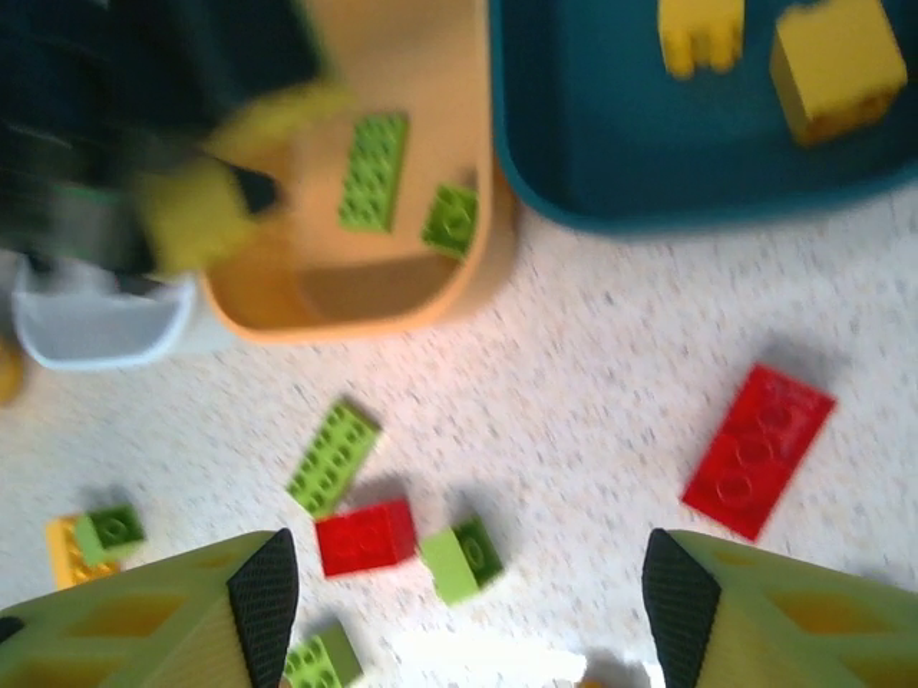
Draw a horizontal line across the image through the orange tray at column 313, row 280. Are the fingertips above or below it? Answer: below
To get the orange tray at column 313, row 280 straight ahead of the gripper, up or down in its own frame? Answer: down
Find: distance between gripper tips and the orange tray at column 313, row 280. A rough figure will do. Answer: 27 centimetres
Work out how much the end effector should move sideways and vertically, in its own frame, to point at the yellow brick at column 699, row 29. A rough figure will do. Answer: 9 centimetres right and 9 centimetres up
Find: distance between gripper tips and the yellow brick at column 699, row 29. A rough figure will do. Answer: 23 centimetres
